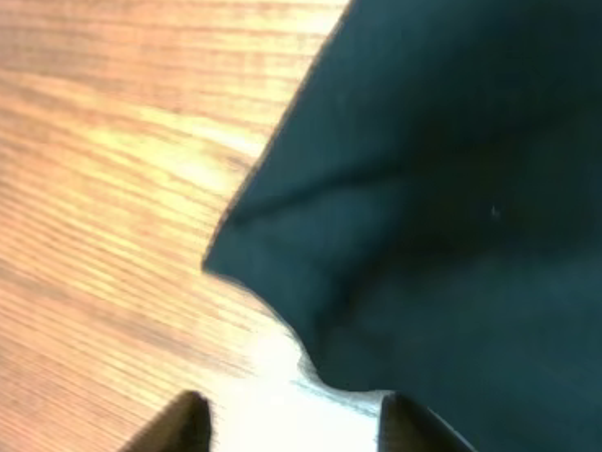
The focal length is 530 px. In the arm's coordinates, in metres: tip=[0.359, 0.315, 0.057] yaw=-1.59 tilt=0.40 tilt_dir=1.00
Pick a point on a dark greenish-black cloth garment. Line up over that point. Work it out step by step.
Dark greenish-black cloth garment: at (519, 227)
Spot straight below the gripper: (367, 300)
Error right in the image ≈ 0.039 m
Error up in the image ≈ 0.025 m
Image right, in the arm's axes = (cos(yaw), sin(yaw)) = (cos(-1.59), sin(-1.59)) = (-0.019, -1.000)
Image up, in the arm's axes = (-sin(yaw), cos(yaw)) = (1.000, -0.019)
Move = error right × image right + error up × image up = 0.039 × (-0.019, -1.000) + 0.025 × (1.000, -0.019) = (0.024, -0.039) m
New position = tip + move = (0.359, 0.315) + (0.024, -0.039) = (0.383, 0.276) m
Distance to move = √(0.024² + (-0.039)²) = 0.046 m
Lined up already (within 0.02 m)? 0.046 ≥ 0.02, so no
